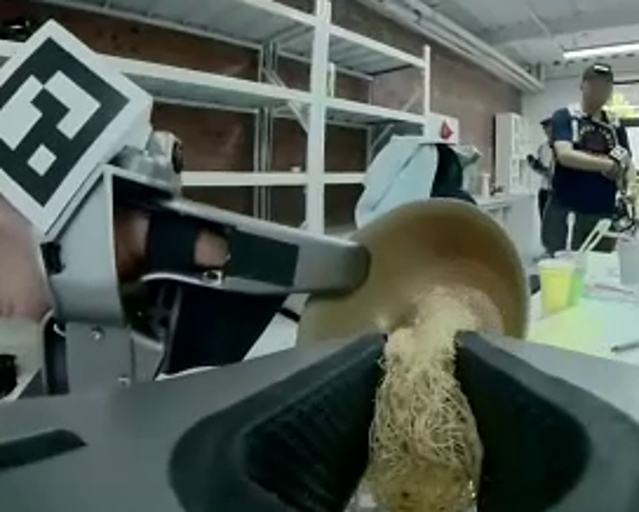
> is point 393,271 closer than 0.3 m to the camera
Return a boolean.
true
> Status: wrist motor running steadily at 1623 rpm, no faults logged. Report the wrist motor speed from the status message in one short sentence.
The wrist motor is running at 1623 rpm.
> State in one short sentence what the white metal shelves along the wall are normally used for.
They are normally used for storing things.
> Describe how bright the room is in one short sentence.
The room is brightly lit.
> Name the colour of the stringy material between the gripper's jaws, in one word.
Beige
